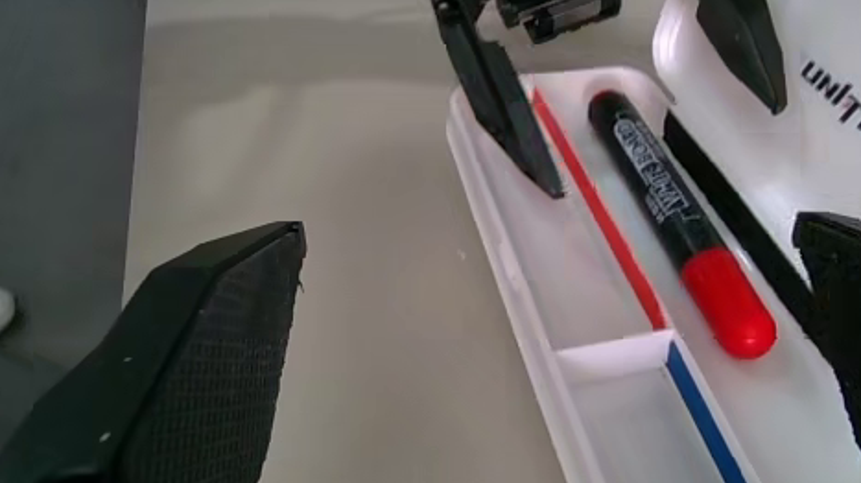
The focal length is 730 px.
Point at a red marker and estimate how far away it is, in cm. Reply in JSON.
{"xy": [716, 282], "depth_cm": 23.0}
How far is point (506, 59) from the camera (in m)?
0.233
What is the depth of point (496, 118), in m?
0.229
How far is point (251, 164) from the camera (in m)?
0.292
